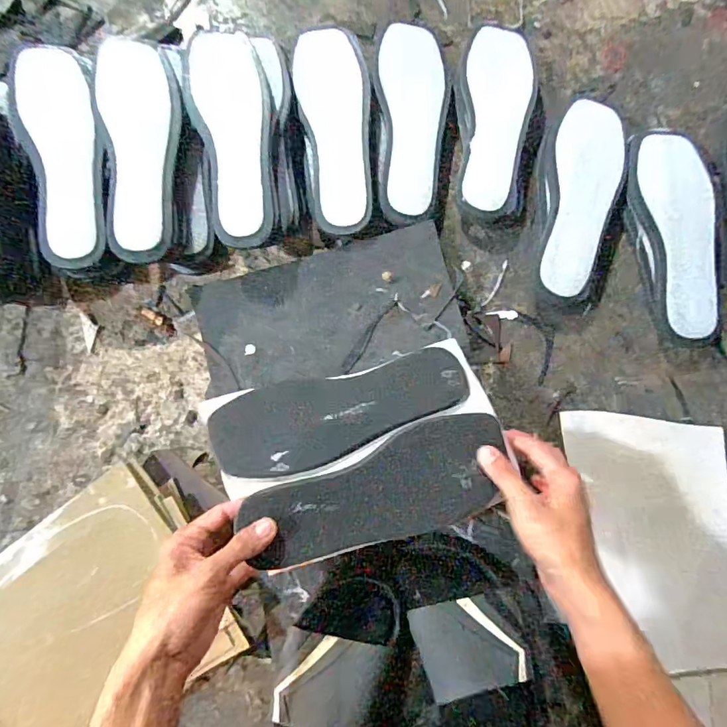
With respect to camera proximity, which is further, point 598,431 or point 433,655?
point 598,431

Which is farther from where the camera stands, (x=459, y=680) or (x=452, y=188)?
(x=452, y=188)

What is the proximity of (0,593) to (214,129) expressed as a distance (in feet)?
1.701

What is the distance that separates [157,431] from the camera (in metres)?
0.529

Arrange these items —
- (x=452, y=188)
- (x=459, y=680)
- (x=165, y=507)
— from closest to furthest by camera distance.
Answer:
(x=459, y=680) → (x=165, y=507) → (x=452, y=188)

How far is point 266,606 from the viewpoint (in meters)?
0.483

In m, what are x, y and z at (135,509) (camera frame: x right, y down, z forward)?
(-0.235, 0.150, 0.482)

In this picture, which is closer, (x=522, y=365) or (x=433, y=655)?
(x=433, y=655)

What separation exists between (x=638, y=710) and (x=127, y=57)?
73.9 cm

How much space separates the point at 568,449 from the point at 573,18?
54.3 centimetres

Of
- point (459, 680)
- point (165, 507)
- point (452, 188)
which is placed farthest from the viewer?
point (452, 188)

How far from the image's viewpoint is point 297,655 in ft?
1.458

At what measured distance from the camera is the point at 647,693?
31.5 cm

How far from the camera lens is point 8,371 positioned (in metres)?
0.530

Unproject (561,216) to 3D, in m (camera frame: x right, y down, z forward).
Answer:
(0.223, -0.165, 0.525)

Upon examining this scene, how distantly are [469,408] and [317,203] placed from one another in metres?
0.286

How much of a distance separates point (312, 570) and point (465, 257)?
0.390 m

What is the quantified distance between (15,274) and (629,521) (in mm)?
712

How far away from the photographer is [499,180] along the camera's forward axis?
0.535 metres

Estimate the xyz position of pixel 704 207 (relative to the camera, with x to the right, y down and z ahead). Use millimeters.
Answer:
(377, -173, 516)

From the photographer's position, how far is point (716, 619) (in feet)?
1.578

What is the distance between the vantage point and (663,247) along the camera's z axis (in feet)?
1.719

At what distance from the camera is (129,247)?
496 mm
